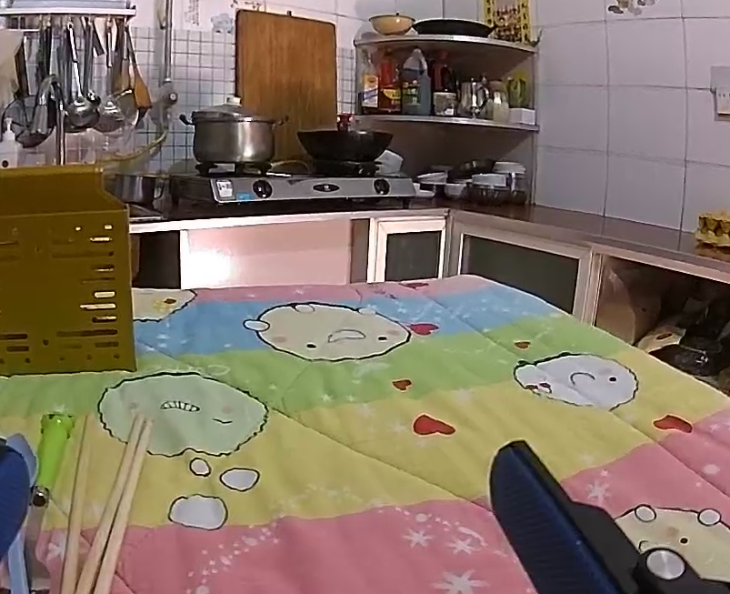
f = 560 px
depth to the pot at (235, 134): 150.3 centimetres
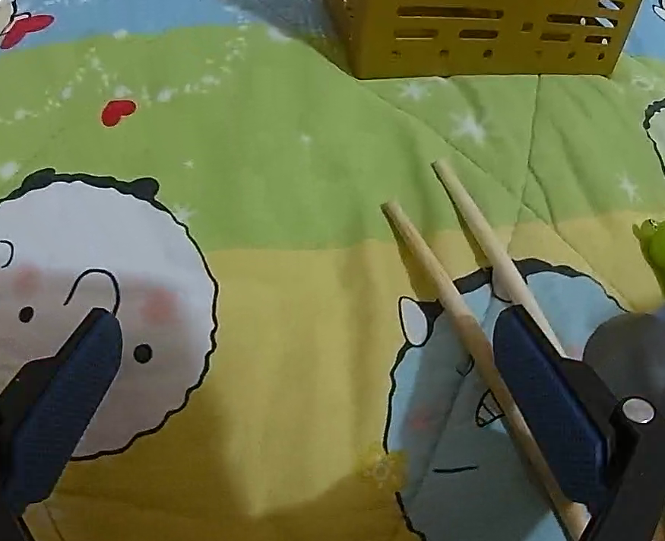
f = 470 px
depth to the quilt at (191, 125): 16.1 centimetres
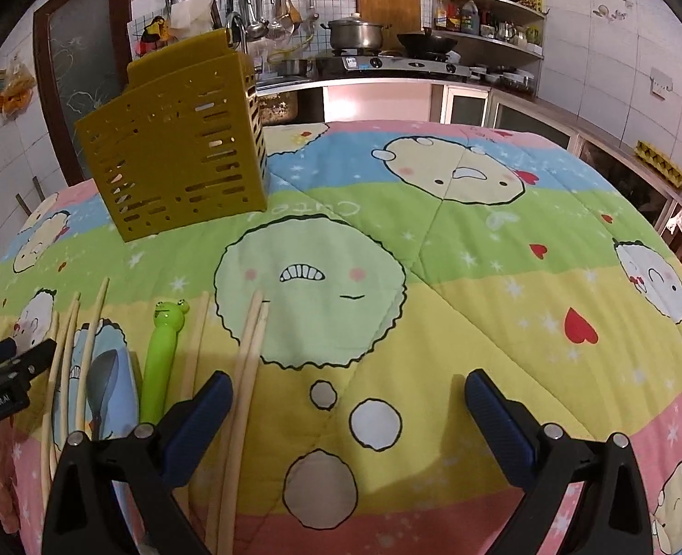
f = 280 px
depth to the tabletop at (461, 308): 14.0 centimetres
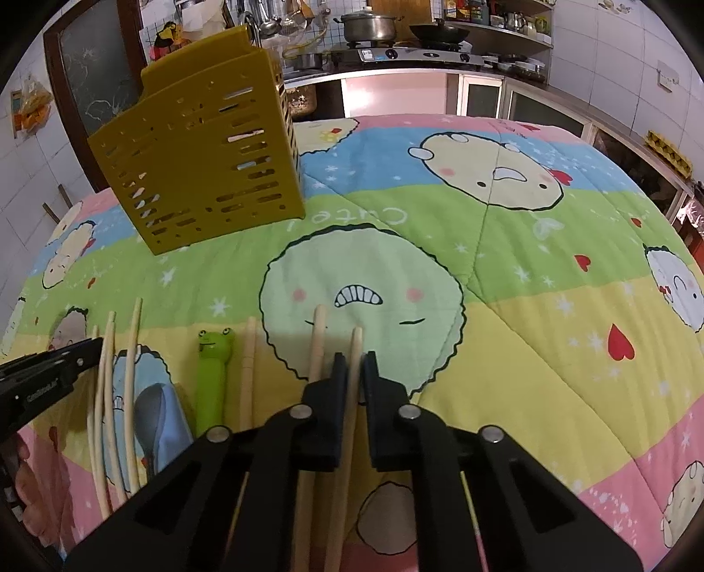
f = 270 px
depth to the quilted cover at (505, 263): 14.9 centimetres
